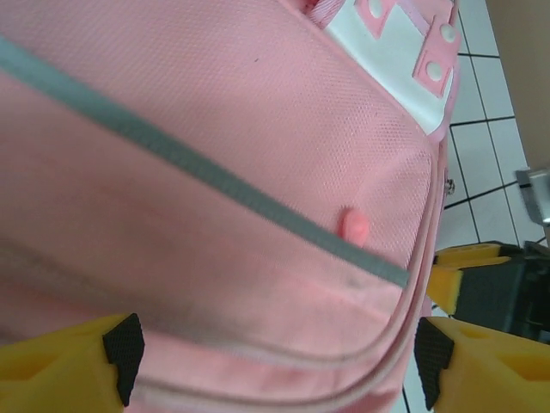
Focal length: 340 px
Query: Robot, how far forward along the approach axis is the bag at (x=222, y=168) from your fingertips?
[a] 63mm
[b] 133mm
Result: [a] 63mm
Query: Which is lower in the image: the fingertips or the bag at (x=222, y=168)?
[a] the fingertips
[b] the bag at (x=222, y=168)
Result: [a] the fingertips
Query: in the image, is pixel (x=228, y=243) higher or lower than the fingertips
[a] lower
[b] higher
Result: [b] higher
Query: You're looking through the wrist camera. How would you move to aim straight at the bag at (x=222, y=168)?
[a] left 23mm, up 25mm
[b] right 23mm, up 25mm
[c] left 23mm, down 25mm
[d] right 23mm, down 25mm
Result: [a] left 23mm, up 25mm
